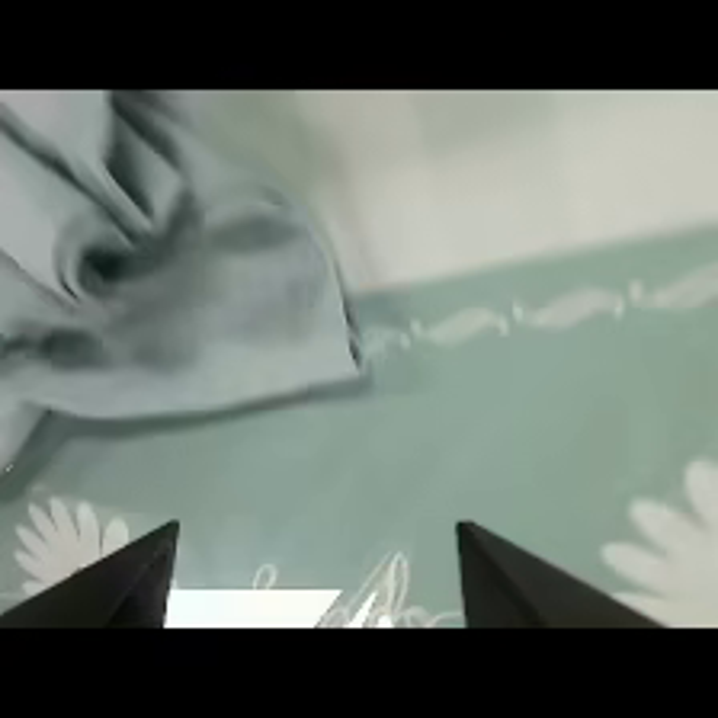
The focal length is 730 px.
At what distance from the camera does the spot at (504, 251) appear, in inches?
Around 9.5 in
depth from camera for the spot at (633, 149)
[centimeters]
Around 21.4 cm
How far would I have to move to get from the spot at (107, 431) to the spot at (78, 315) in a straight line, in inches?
Around 2.3 in
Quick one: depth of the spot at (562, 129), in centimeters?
Around 22.1 cm
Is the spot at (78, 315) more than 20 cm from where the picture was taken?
Yes
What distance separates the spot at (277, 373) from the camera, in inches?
Around 11.7 in
